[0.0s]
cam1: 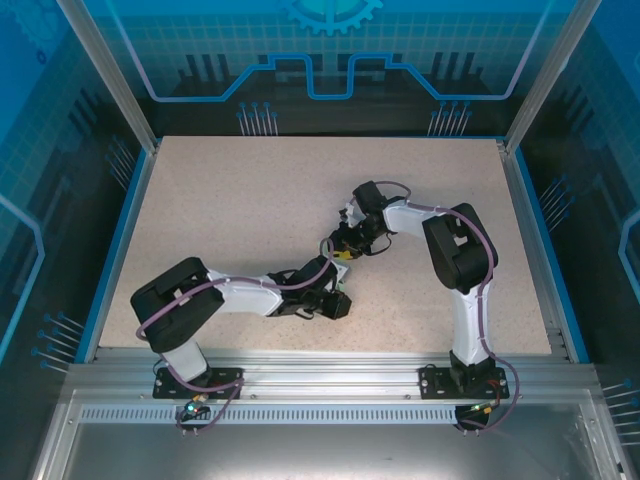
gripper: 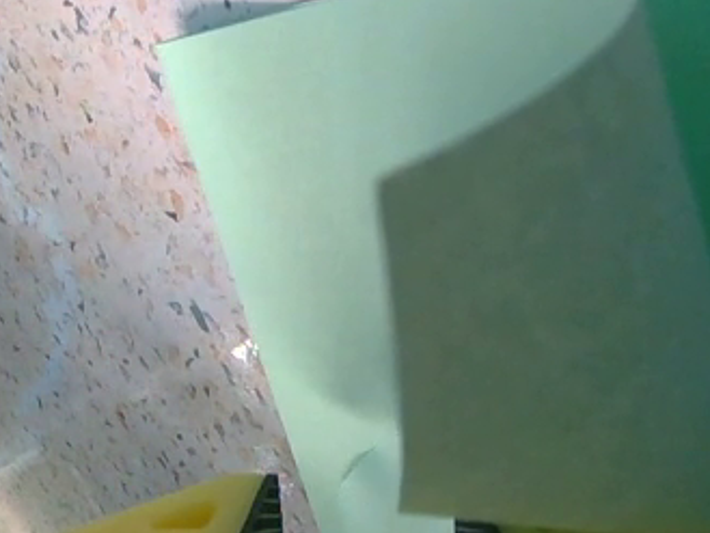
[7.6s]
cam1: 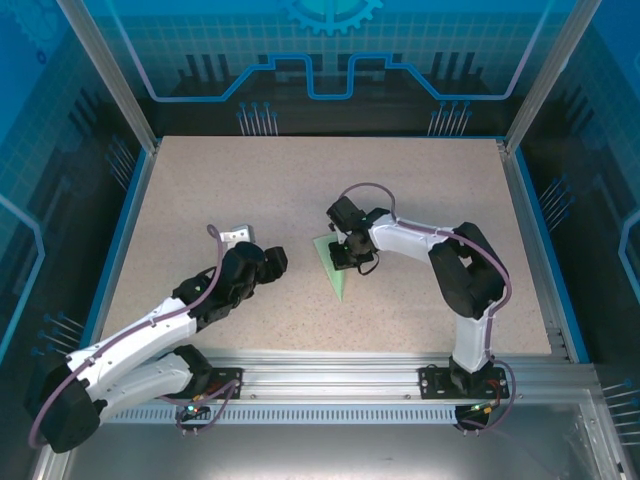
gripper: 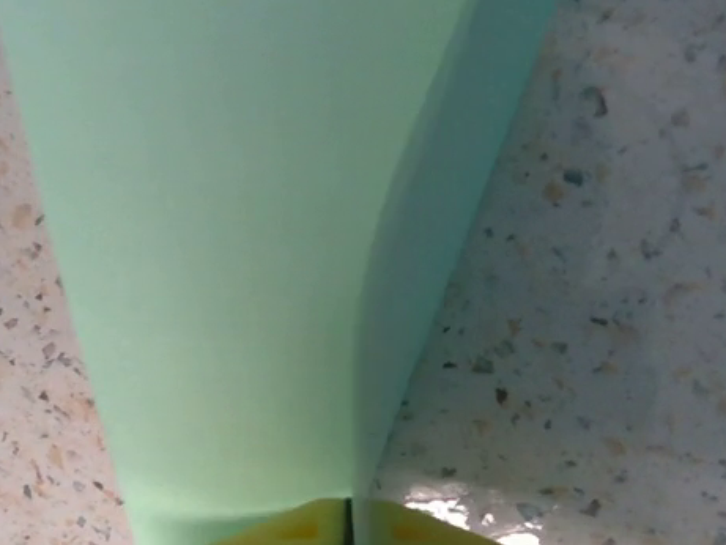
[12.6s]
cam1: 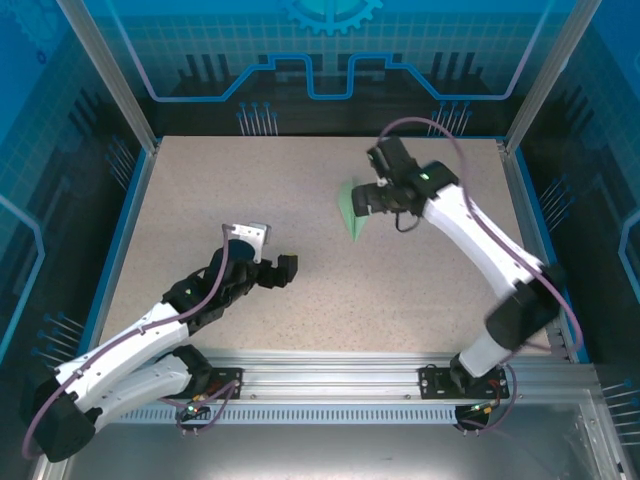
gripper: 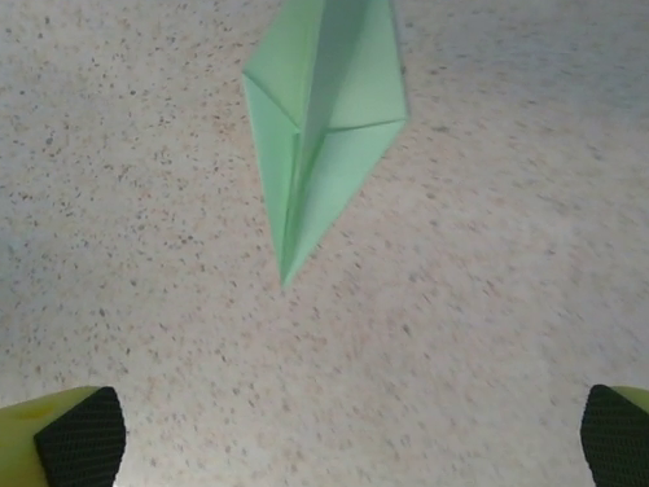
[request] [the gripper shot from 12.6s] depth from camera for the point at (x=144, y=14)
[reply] 33.9 cm
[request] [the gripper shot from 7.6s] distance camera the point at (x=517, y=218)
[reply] 9.3 cm
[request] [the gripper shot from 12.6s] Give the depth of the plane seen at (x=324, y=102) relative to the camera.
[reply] 32.6 cm
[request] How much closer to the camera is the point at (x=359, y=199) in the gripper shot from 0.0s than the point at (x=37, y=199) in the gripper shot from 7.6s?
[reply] 2.2 cm
